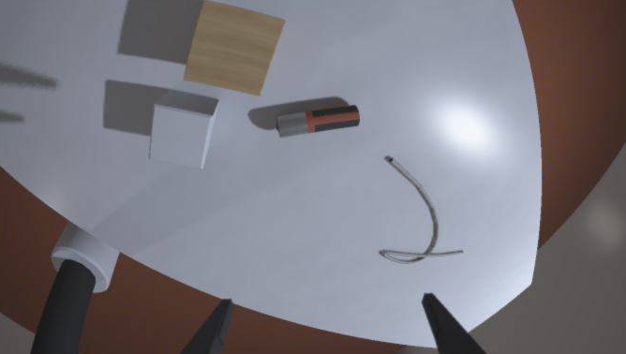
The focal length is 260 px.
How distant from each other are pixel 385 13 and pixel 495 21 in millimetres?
130

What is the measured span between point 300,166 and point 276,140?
0.034 metres

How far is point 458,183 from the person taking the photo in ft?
0.989

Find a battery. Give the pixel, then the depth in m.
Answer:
[318,120], 0.199 m

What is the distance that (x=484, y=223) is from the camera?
374 mm

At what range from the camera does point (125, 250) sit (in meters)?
0.244

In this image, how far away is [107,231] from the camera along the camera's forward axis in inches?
8.85

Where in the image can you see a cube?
(232, 48)

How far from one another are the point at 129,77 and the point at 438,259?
0.481 m

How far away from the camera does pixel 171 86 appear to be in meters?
0.174

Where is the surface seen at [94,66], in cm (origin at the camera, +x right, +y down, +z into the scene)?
(-17.3, -9.0, 14.4)

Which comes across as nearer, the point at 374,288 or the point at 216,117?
the point at 216,117

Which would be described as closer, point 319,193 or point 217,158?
point 217,158

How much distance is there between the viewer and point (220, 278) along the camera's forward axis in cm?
30.0

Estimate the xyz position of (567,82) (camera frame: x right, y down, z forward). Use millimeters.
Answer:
(2059, -830, 1322)

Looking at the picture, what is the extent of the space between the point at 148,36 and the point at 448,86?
0.264 m

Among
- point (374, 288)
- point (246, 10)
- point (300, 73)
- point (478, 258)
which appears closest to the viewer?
point (246, 10)

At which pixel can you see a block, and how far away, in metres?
(182, 128), 0.155 metres

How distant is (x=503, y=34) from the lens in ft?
0.649

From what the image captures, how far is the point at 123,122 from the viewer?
0.576 ft
